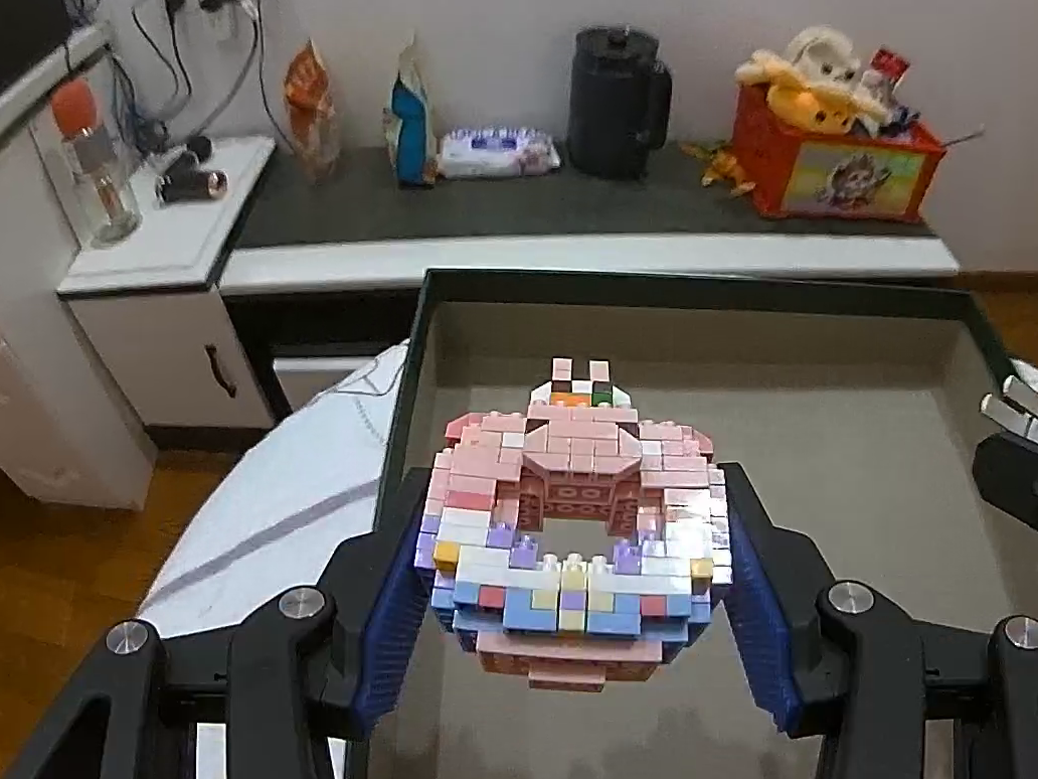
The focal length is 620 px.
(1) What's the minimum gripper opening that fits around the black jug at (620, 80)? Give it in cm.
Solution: Best guess: 15.5cm.
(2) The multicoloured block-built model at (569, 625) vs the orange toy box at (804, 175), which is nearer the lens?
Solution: The nearer one is the multicoloured block-built model.
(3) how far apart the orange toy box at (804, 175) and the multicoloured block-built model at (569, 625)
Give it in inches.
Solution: Looks like 37.7in.
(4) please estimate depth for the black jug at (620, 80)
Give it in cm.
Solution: About 87.5cm from the camera.
